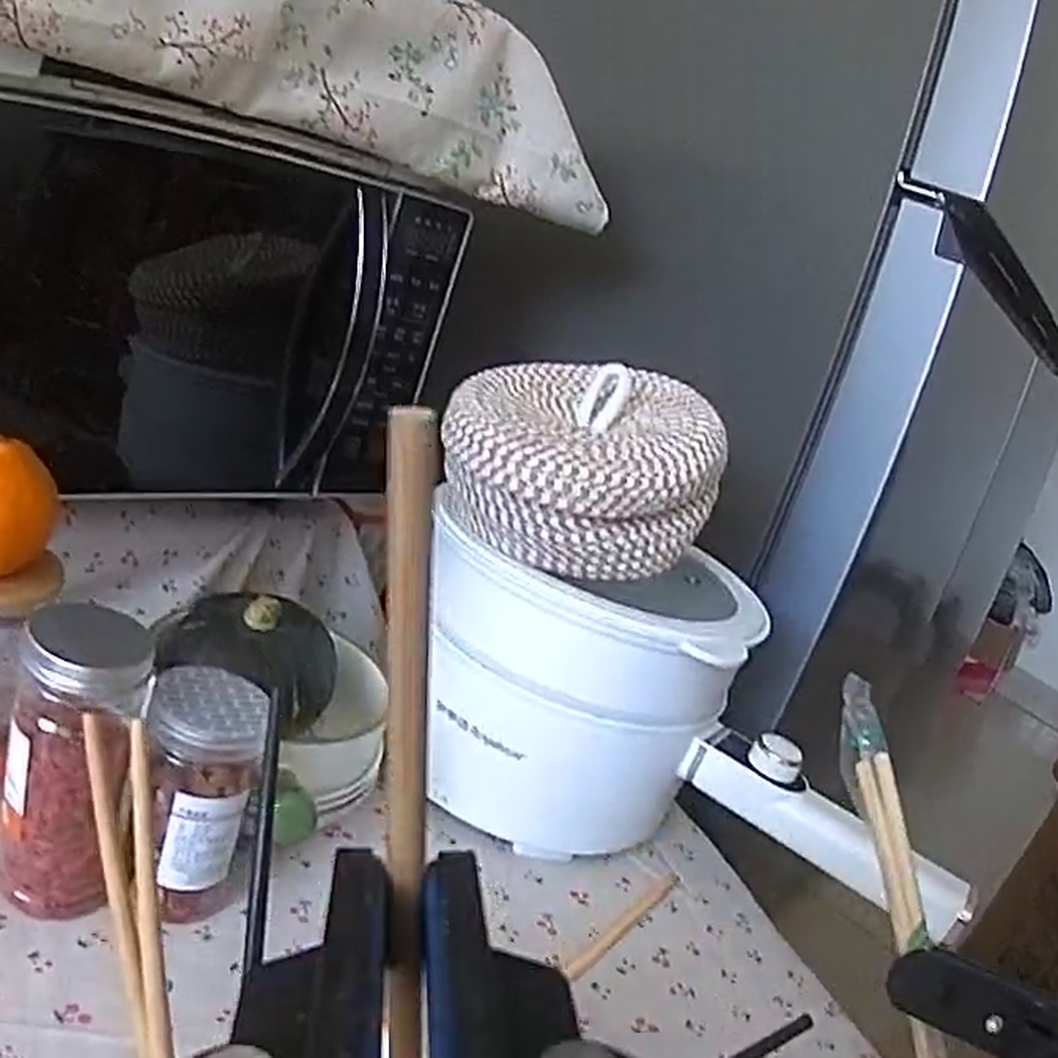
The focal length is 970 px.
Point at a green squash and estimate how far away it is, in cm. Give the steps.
Position in the image: (265, 638)
Opposite edges: (182, 612), (335, 690)
Size in pixels = sqrt((335 - 182)**2 + (690 - 612)**2) = 172 px
True size ~ 9.5 cm
Depth = focal length * true size / size in pixels = 970 * 9.5 / 172 = 53.6 cm
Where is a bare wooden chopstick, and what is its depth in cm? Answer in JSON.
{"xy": [405, 632], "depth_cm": 13.0}
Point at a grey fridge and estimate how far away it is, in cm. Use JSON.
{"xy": [868, 155], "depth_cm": 58.2}
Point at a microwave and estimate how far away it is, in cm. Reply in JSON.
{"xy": [159, 290], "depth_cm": 54.0}
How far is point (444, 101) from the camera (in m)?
0.55
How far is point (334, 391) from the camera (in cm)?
65.6
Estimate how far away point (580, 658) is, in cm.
51.5
